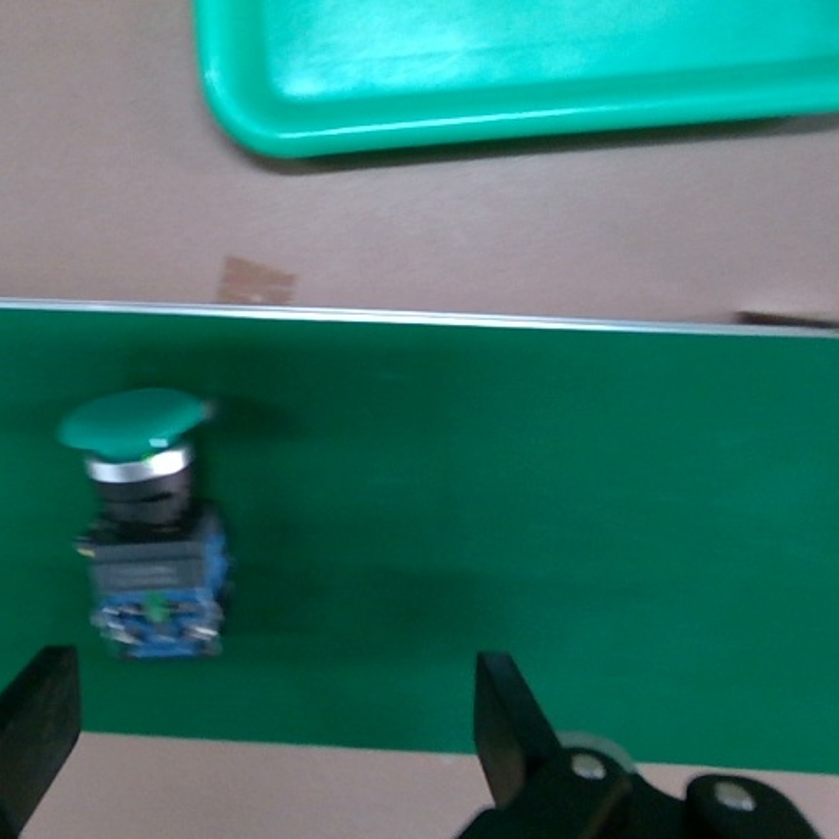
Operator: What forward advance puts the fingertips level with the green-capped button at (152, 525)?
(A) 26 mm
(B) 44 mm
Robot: A
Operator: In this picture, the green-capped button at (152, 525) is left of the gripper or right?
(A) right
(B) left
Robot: B
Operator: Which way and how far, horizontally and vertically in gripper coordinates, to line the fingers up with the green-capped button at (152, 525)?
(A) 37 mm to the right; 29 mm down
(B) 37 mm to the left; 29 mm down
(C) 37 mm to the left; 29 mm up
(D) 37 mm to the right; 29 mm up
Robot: C
